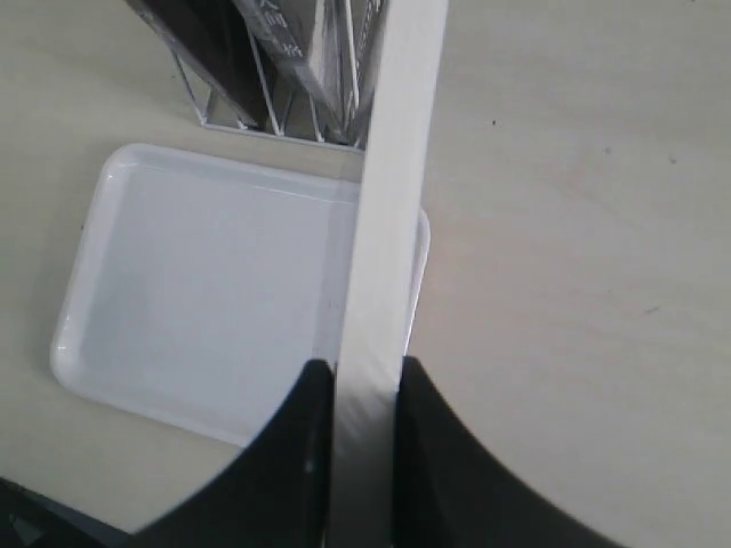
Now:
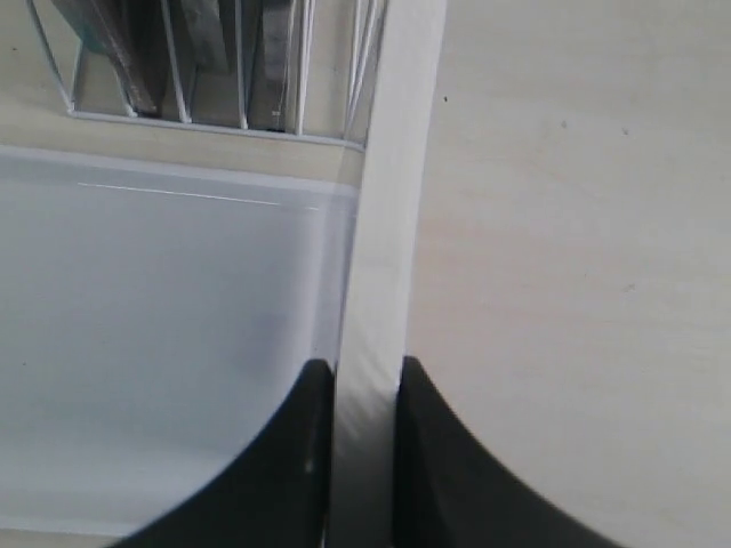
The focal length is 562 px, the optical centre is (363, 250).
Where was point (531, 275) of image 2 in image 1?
[552, 288]
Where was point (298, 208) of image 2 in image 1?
[354, 208]
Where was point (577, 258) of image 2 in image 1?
[601, 277]
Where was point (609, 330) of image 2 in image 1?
[623, 349]
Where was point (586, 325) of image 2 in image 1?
[600, 341]
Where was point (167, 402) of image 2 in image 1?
[239, 346]
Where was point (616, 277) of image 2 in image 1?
[639, 301]
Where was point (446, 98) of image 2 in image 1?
[494, 122]
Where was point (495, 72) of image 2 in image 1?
[545, 99]
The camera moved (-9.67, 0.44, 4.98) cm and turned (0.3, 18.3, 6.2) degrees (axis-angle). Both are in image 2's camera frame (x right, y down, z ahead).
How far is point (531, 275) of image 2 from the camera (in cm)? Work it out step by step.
In image 1: (552, 288)
Lens distortion: small
Without the rotation = (552, 288) rotated by (-0.3, -18.3, -6.2) degrees = (369, 279)
Parallax in x = 369 - 531 = -162 px
Pixels from centre = 369 - 363 = 6 px
Depth = (focal length * move right - pixels from centre * move ahead) / parallax = (562 * (-9.67) - 6 * 4.98) / (-162) = (-5434.54 - 29.88) / (-162) = -5464.42 / (-162) = 33.7 cm
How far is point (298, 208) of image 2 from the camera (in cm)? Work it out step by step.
In image 1: (354, 208)
Lens distortion: small
Without the rotation = (354, 208) rotated by (-0.3, -18.3, -6.2) degrees = (163, 220)
Parallax in x = 163 - 298 = -135 px
Pixels from centre = 163 - 363 = -200 px
Depth = (focal length * move right - pixels from centre * move ahead) / parallax = (562 * (-9.67) - (-200) * 4.98) / (-135) = (-5434.54 - (-996)) / (-135) = -4438.54 / (-135) = 32.9 cm
